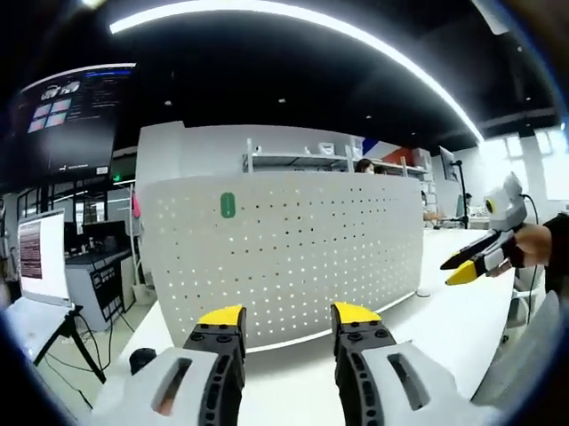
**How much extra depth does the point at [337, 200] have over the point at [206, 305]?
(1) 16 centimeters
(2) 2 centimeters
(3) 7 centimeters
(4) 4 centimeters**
(3) 7 centimeters

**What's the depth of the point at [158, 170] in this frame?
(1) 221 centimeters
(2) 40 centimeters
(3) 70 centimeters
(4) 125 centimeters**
(1) 221 centimeters

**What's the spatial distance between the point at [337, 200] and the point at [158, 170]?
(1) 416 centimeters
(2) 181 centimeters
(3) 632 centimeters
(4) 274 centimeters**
(4) 274 centimeters

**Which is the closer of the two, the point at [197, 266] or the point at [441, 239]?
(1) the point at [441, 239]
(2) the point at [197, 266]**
(2) the point at [197, 266]

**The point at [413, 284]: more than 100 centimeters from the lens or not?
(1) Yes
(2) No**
(2) No

